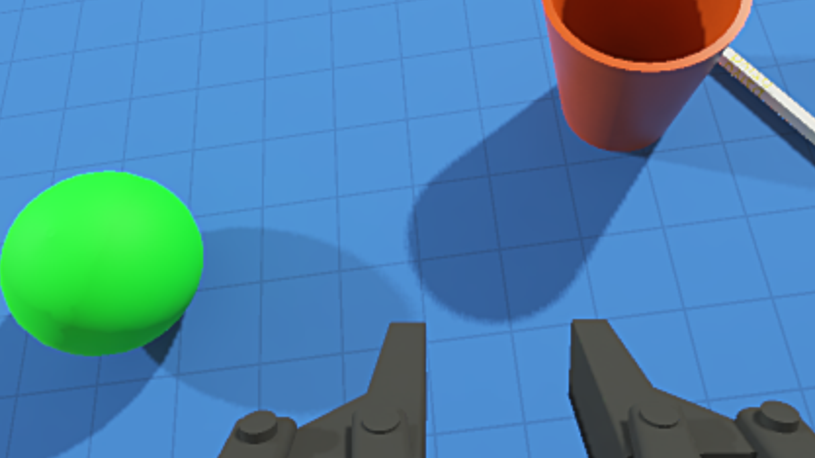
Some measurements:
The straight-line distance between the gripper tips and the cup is 199 mm.
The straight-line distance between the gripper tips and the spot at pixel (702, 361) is 161 mm.
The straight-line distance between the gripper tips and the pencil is 213 mm.
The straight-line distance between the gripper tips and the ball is 162 mm.
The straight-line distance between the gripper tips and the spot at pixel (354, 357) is 158 mm.
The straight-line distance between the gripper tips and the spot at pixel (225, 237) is 201 mm.
